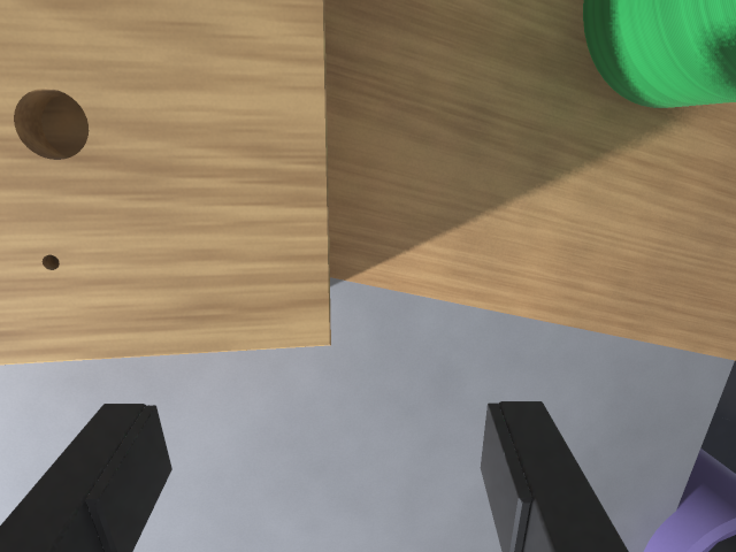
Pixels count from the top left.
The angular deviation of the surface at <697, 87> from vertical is 1 degree.
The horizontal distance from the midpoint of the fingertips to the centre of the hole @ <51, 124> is 8 cm.
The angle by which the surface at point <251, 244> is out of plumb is 90 degrees.
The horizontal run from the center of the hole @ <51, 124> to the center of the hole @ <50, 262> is 3 cm.
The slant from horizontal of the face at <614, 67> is 89 degrees.
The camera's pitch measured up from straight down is 17 degrees.
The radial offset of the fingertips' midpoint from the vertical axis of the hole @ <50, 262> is 7 cm.
